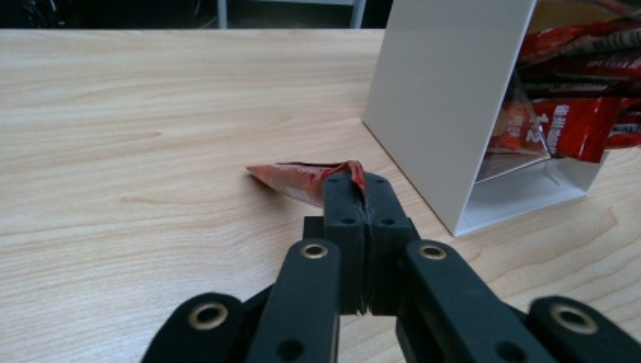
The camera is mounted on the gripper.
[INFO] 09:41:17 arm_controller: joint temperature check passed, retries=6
Q1. Which is further into the scene, point (297, 230) or point (570, 227)? Tell me briefly.
A1. I think point (570, 227).

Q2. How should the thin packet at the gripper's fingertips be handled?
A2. Grip it gently but firmly so the wrapper doesn't tear or burst.

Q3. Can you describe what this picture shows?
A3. A black two-fingered gripper is at a red packet on a light wood-grain table, next to an open white box holding more red packets.

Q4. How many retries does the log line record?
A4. 6 retries

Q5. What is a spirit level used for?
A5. It is used to check whether a surface is perfectly horizontal or vertical.

Q6. Depth check: which is nearer the camera, the white dispenser box at (445, 97) or point (322, 43)? Tell me briefly.
A6. The white dispenser box at (445, 97) is closest.

Q7. What depth does the camera see point (200, 268) at (millimeters)? Tell me briefly.
A7. It's 164 millimeters away.

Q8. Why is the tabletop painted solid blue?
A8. The tabletop isn't blue; it has a light wood-grain surface.

